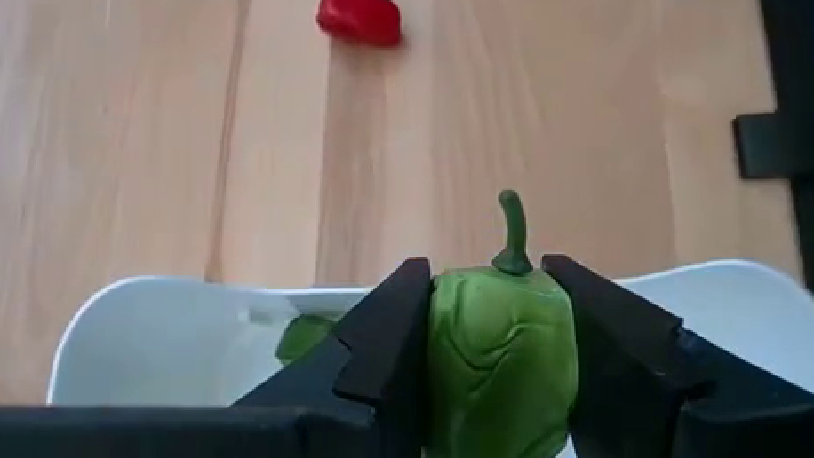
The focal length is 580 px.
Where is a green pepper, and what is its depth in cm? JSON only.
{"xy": [500, 336], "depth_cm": 8.3}
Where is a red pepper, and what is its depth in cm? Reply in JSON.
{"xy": [358, 15], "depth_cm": 24.2}
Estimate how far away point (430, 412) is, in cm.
8.7
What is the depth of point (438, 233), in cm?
23.2
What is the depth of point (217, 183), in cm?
25.0
